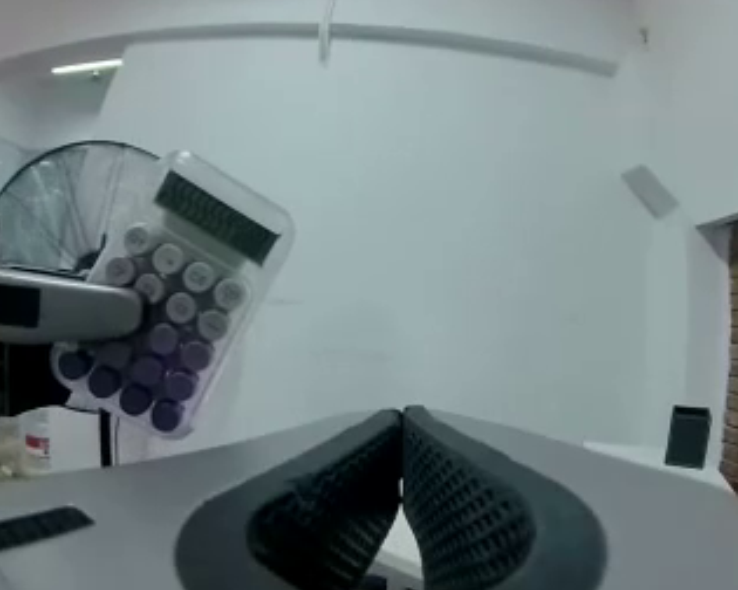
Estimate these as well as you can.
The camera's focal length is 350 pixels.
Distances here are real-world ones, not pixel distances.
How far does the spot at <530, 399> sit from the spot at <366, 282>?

about 2.5 ft

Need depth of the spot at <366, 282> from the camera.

about 4.4 ft

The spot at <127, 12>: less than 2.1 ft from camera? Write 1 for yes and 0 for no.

0

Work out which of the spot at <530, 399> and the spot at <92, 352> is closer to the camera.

the spot at <92, 352>

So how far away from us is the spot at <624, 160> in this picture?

about 4.1 ft

